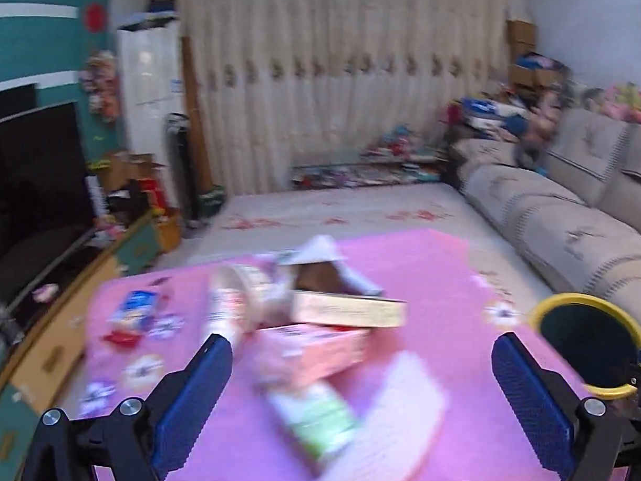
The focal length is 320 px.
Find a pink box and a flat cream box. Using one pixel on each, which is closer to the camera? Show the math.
Pink box: pixel (317, 351), depth ≈ 27.1 cm
Flat cream box: pixel (348, 309), depth ≈ 33.6 cm
Depths: 27.1 < 33.6
Closer to the camera: pink box
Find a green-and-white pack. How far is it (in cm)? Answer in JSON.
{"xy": [322, 422], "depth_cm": 22.7}
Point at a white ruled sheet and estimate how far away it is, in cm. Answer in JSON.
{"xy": [382, 435], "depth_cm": 21.9}
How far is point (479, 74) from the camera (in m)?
2.486
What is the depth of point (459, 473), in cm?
22.4
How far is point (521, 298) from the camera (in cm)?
122.0
